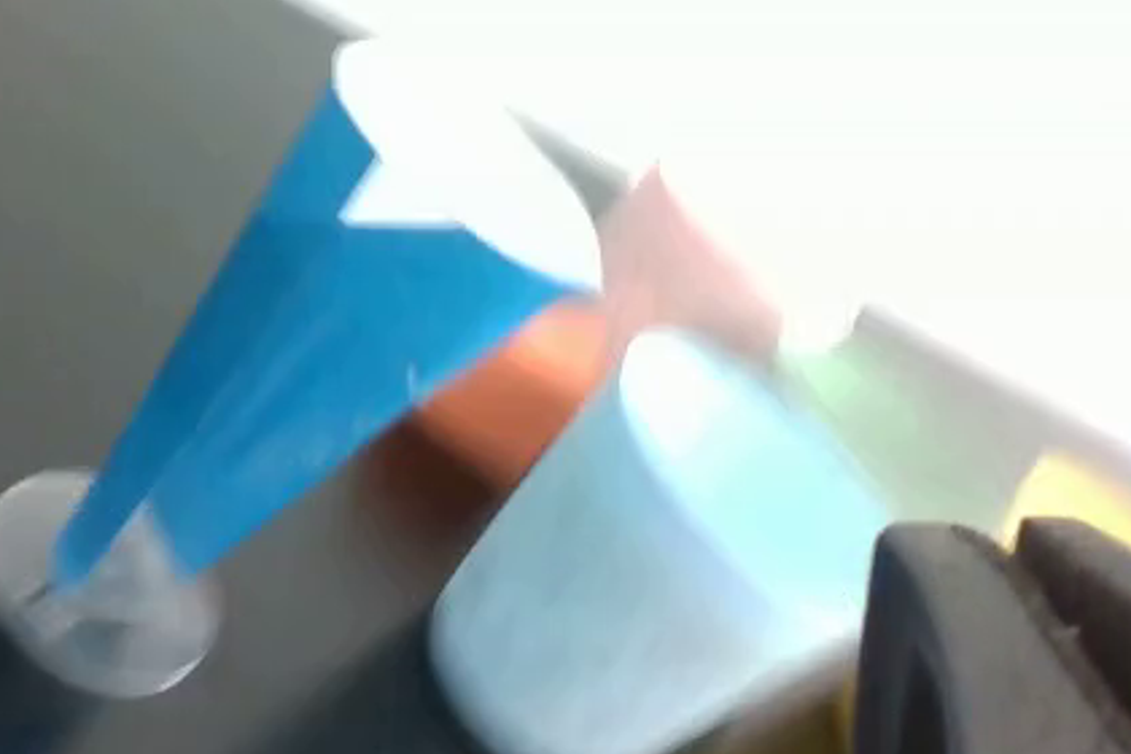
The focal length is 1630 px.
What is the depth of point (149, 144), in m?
0.48
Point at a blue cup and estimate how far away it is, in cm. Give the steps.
Pixel: (653, 558)
Opposite edges: (526, 484), (777, 688)
Apparent size = sqrt((777 - 526)^2 + (688 - 484)^2) = 323 px
Actual size: about 7.0 cm
Distance from the camera = focal length * actual size / apparent size = 1630 * 7.0 / 323 = 35.3 cm
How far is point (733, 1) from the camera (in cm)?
70.3
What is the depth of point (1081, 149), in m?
0.77
